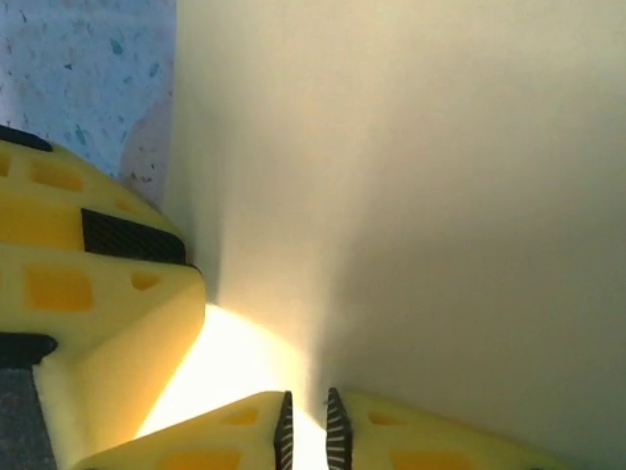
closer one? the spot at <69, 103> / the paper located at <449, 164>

paper located at <449, 164>

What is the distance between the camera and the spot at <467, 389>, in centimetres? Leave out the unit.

7.6

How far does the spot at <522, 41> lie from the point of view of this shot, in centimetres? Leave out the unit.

6.0

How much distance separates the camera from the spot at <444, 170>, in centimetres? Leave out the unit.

7.0

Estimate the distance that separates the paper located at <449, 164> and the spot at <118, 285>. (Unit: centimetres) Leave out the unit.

5.4

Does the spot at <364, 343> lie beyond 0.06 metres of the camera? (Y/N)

Y

